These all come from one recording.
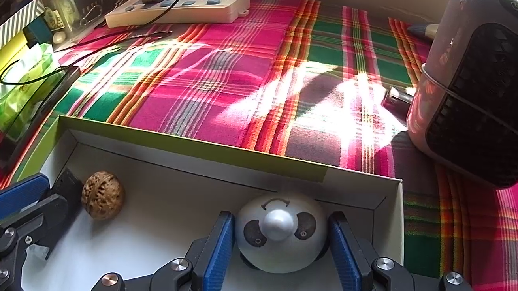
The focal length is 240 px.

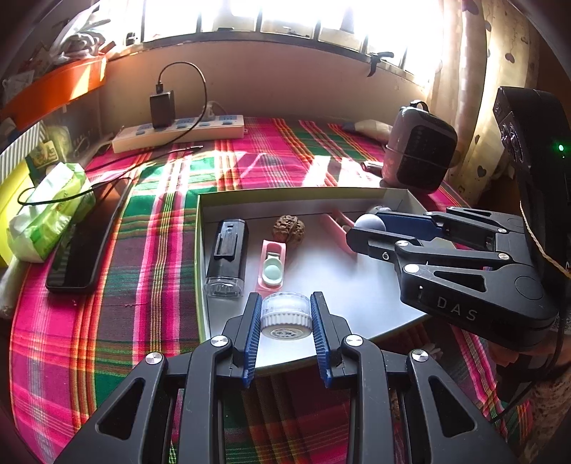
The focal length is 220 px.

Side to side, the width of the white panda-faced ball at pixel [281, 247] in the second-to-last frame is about 4.4 cm.
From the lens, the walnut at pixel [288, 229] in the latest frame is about 18.0 cm away.
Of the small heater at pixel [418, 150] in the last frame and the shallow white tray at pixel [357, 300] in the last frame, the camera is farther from the small heater.
